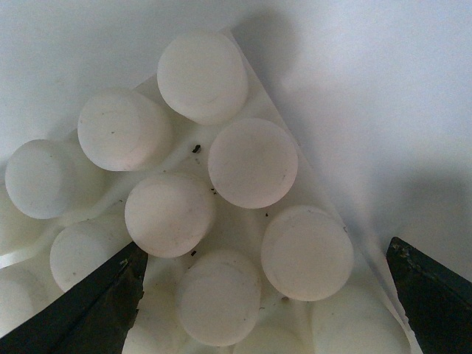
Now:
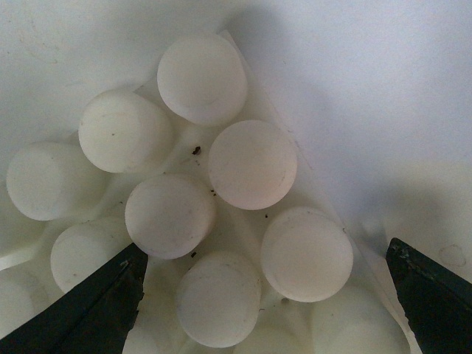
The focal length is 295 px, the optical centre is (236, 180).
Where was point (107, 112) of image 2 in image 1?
moved
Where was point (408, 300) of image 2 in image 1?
on the gripper
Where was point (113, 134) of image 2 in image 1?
moved
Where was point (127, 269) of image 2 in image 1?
on the gripper
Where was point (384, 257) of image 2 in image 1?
on the gripper
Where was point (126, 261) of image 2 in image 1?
on the gripper
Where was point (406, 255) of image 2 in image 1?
on the gripper
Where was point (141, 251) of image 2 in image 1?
on the gripper
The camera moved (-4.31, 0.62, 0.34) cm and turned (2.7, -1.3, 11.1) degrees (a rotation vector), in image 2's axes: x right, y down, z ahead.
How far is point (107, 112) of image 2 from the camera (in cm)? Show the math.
In image 1: it moved, so can't triangulate
Estimated depth ≈ 9.3 cm
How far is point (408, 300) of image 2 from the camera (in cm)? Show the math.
In image 1: it moves with the camera, so can't triangulate
Estimated depth ≈ 8.8 cm
